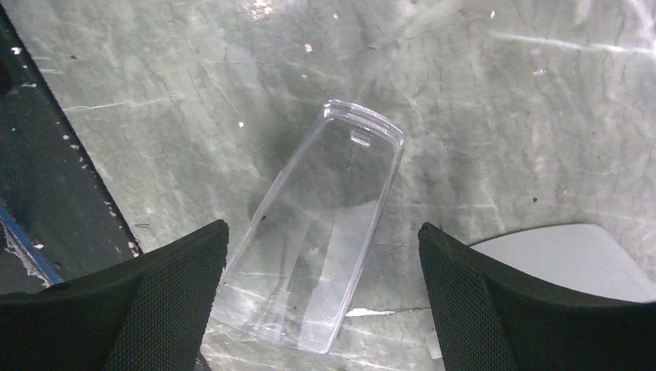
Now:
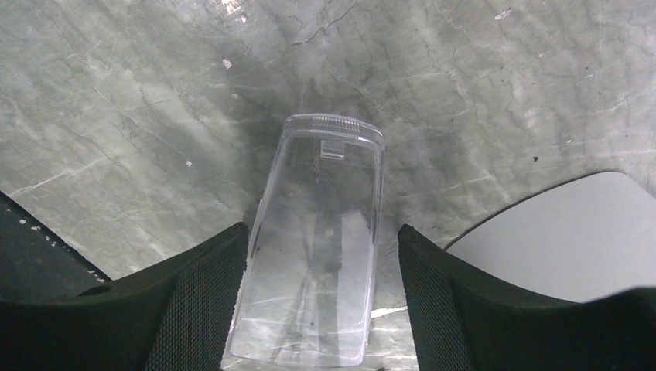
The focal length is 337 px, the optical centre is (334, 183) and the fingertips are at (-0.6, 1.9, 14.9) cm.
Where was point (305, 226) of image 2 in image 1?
[323, 208]
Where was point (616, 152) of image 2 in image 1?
[600, 211]
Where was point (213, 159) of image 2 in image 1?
[264, 127]
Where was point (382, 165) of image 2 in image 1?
[399, 162]
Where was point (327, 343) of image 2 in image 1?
[302, 332]
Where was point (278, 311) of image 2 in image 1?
[268, 287]
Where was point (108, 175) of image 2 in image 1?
[164, 116]
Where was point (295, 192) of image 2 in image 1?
[325, 174]
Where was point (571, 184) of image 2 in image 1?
[558, 228]
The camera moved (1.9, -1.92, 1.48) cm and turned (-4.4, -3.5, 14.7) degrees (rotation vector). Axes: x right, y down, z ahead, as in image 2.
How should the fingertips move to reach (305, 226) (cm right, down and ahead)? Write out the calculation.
Same point in image 1: (323, 208)
Lens distortion: small
With the camera's turn undone = (323, 208) rotated by (4.4, 3.5, -14.7) degrees = (347, 182)
Shift in y = 182 - 226 = -44 px
Pixels from centre = 182 - 183 = -1 px
Depth = (focal length * move down - pixels from centre * move ahead) / shift = (337 * (-1.92) - (-1) * 1.48) / (-44) = (-647.04 - (-1.48)) / (-44) = -645.56 / (-44) = 14.7 cm
Right of the camera = (x - centre x) * depth / focal length = (305 - 334) * 14.7 / 337 = -1.3 cm
Down from the camera = (y - centre y) * depth / focal length = (226 - 183) * 14.7 / 337 = 1.9 cm
From the fingertips = (right, down, depth) - fingertips = (-1.3, 1.9, 14.7) - (-0.6, 1.9, 14.9) = (-0.7, 0.0, -0.2) cm
Is that point where the fingertips would close? yes
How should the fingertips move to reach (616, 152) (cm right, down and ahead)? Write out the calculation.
Same point in image 1: (600, 211)
Lens distortion: small
With the camera's turn undone = (600, 211) rotated by (4.4, 3.5, -14.7) degrees = (631, 111)
Shift in y = 111 - 152 = -41 px
Pixels from centre = 111 - 183 = -72 px
Depth = (focal length * move down - pixels from centre * move ahead) / shift = (337 * (-1.92) - (-72) * 1.48) / (-41) = (-647.04 - (-106.56)) / (-41) = -540.48 / (-41) = 13.2 cm
Right of the camera ~ 11.3 cm
Down from the camera ~ -1.2 cm
From the fingertips = (right, down, depth) - fingertips = (11.3, -1.2, 13.2) - (-0.6, 1.9, 14.9) = (11.9, -3.1, -1.7) cm
Is that point where the fingertips would close? no
